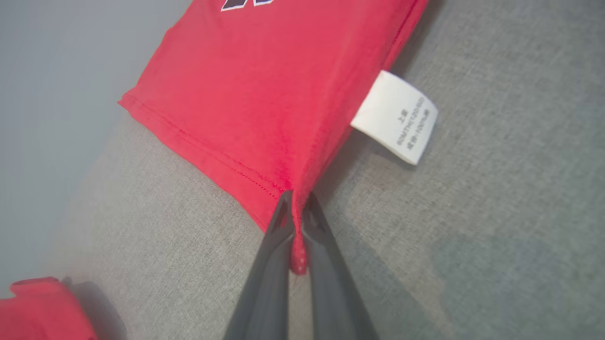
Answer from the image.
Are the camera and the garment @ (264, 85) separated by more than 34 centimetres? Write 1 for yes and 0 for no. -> 0
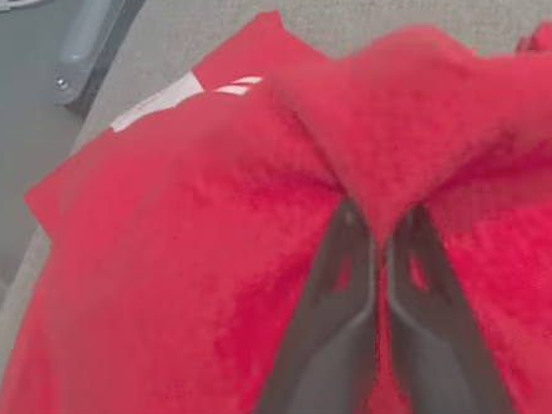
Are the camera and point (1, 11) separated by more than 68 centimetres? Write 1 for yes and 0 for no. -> 1
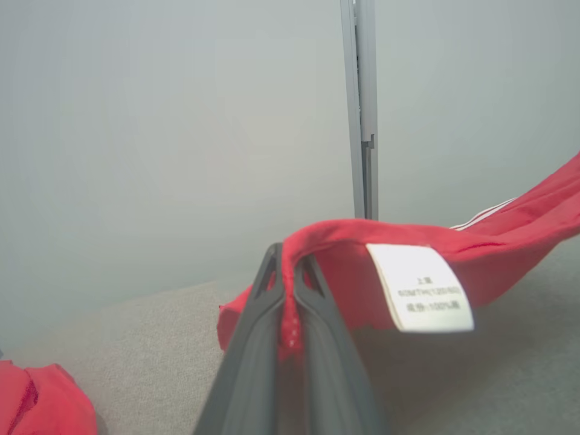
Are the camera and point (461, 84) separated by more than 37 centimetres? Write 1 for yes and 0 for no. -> 1
